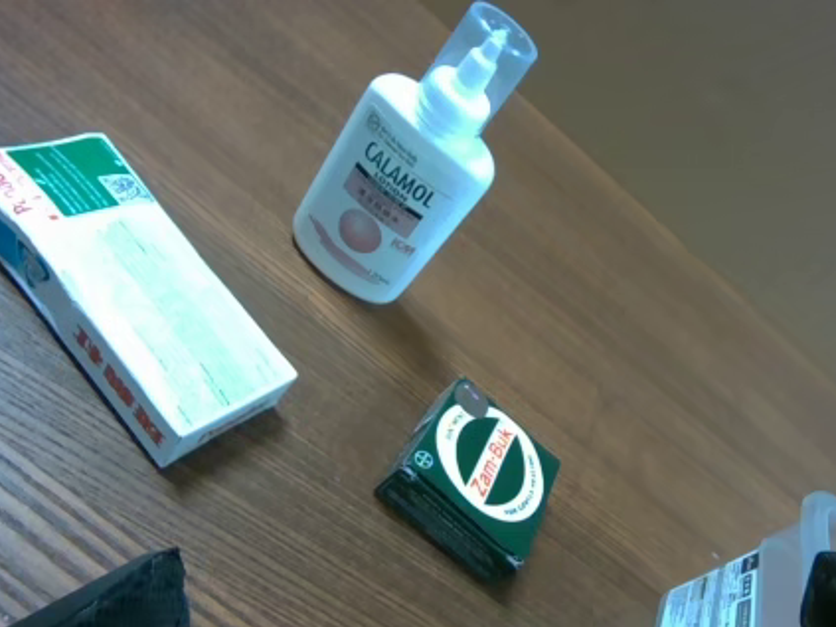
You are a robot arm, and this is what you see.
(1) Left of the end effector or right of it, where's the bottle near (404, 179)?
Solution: left
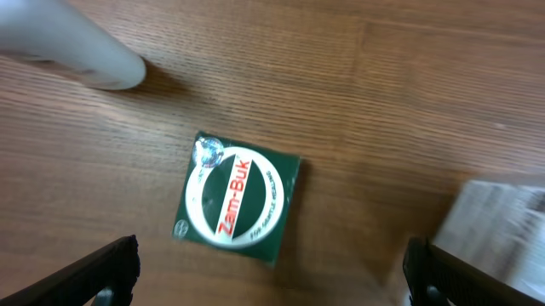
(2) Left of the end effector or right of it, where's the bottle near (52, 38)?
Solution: left
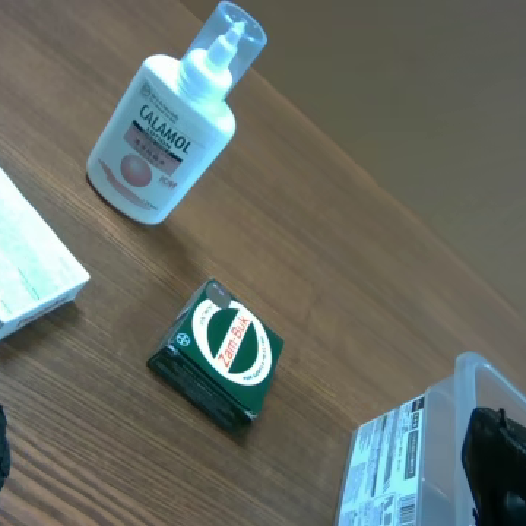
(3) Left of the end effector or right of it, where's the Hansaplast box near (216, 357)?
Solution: left
